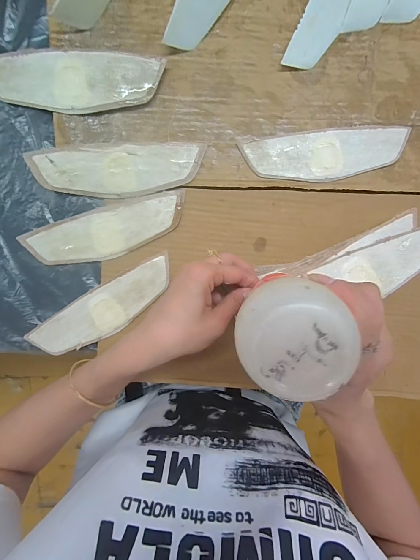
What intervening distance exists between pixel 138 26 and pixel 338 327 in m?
0.328

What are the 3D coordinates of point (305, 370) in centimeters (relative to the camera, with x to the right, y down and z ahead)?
(4.9, 4.7, 14.1)

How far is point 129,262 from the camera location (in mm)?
295

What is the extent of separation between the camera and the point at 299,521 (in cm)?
18.5

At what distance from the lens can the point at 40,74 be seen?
0.256m

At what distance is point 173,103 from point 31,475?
15.77 inches

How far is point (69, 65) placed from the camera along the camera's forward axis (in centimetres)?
25.5

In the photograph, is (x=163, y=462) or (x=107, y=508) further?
(x=163, y=462)

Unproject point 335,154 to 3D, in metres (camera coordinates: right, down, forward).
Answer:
(0.133, -0.132, 0.287)

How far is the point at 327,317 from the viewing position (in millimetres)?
134

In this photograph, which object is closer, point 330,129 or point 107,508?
point 107,508

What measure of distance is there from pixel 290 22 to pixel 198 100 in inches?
4.69

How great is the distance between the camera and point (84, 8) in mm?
246

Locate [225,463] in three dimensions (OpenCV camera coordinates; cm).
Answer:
(1.3, 14.9, 22.2)

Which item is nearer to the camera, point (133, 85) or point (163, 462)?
point (163, 462)

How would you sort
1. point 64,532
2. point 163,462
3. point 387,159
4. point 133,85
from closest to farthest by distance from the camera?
point 64,532, point 163,462, point 133,85, point 387,159

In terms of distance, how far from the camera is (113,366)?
0.225 m

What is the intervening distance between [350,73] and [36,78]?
310 millimetres

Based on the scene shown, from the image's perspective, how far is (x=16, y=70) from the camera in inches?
10.12

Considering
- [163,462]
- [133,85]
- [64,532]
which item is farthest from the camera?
[133,85]

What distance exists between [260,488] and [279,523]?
0.026m

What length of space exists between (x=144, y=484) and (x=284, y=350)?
0.503 feet

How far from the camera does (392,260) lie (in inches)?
10.16
